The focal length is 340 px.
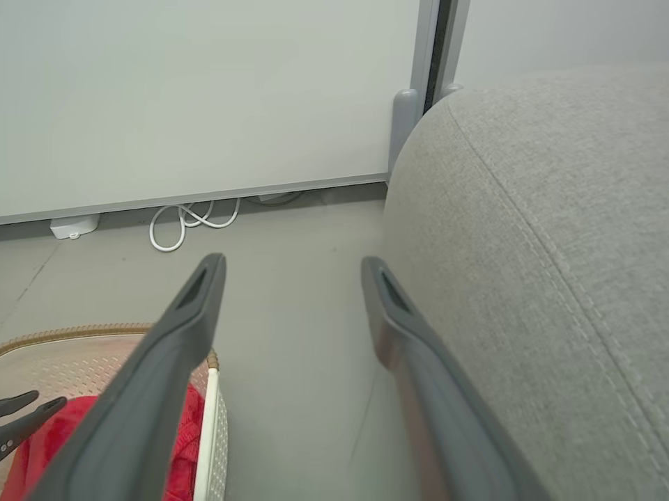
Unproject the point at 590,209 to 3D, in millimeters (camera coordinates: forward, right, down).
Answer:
(180, 128, -21)

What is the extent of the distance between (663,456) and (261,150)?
61.3cm

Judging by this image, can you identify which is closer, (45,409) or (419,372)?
(419,372)

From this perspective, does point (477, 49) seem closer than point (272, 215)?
Yes

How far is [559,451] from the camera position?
0.138 metres

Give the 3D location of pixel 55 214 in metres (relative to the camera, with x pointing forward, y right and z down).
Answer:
(0.644, -0.584, -0.076)

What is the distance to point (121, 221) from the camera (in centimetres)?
72.6

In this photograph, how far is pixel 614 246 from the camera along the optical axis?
163 mm

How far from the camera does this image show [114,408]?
0.057 m

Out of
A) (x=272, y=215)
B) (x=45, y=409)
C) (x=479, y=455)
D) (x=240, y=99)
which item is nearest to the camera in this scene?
(x=479, y=455)

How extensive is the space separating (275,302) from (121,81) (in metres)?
0.433

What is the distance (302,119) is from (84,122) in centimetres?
37.4

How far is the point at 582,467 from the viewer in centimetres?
13.0

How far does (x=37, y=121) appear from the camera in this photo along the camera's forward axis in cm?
51.2

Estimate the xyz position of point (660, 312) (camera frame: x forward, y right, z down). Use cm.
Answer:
(13.8, 12.5, 2.4)

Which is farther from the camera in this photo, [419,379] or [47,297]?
[47,297]

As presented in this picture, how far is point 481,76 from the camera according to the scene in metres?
0.583

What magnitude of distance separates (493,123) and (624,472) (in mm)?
225

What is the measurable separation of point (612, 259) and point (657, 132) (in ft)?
0.361

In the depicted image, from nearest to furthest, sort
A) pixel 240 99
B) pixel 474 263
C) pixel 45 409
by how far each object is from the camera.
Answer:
pixel 474 263
pixel 45 409
pixel 240 99

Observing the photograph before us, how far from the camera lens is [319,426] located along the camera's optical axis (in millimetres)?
431

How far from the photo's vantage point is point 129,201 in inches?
25.56

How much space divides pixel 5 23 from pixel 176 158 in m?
0.301
